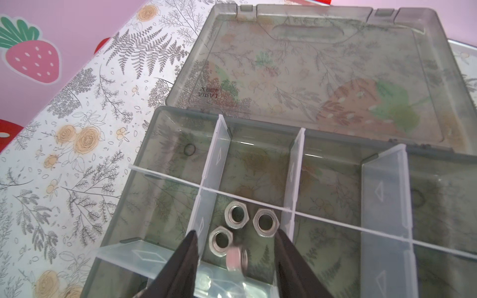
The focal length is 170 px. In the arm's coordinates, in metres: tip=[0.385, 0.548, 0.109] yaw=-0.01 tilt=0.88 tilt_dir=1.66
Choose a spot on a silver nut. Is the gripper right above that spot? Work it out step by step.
Silver nut: pixel (237, 217)
Spot straight below the gripper: (245, 234)
Offset right in the image ≈ -0.008 m
Offset up in the image ≈ 0.014 m
Image right, in the arm's axes = (cos(yaw), sin(yaw)) = (cos(-0.01), sin(-0.01)) = (1.000, -0.010)
Image up, in the arm's axes = (-sin(yaw), cos(yaw)) = (0.010, 1.000)
Move = offset right · image right + offset up · image up = -0.008 · (1.000, -0.010) + 0.014 · (0.010, 1.000) = (-0.008, 0.014) m
Goal = tip + move = (0.385, 0.548) + (-0.008, 0.014) = (0.377, 0.562) m
Length of the move = √((-0.008)² + 0.014²) = 0.016 m
Lined up (within 0.02 m)? 0.016 < 0.02, so yes
